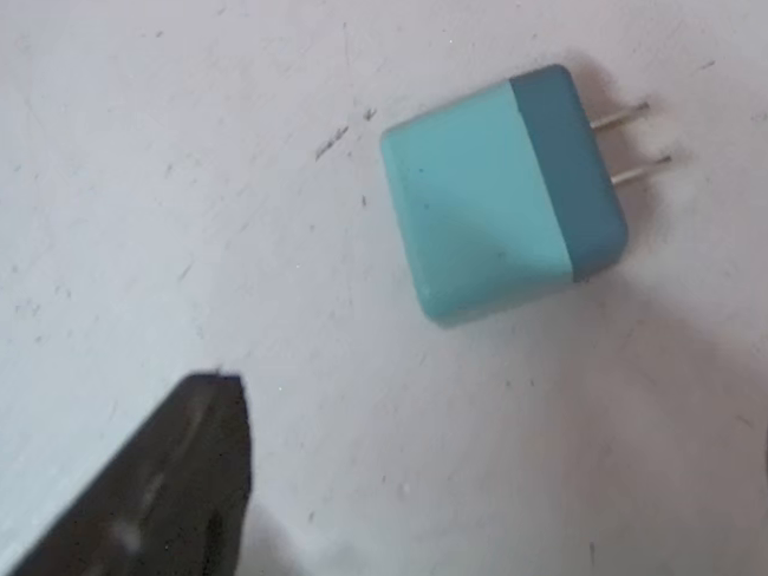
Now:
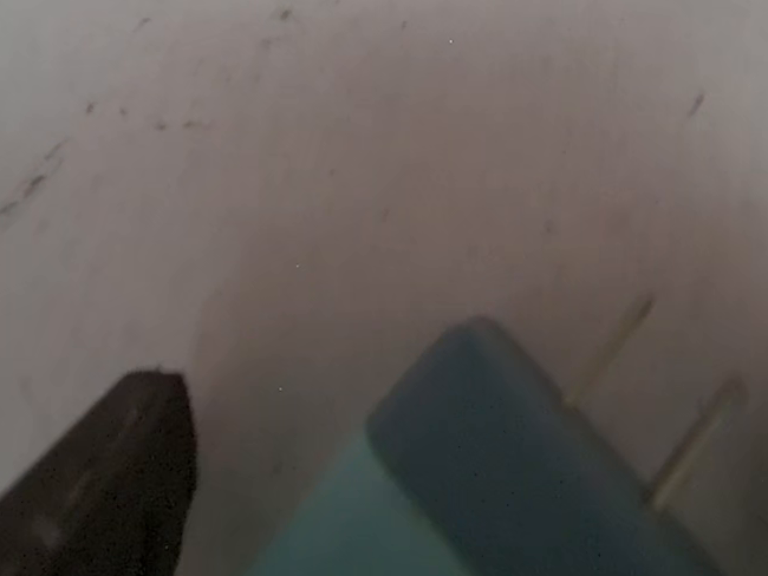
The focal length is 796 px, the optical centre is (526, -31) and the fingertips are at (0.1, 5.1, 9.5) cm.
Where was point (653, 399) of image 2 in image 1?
[628, 151]
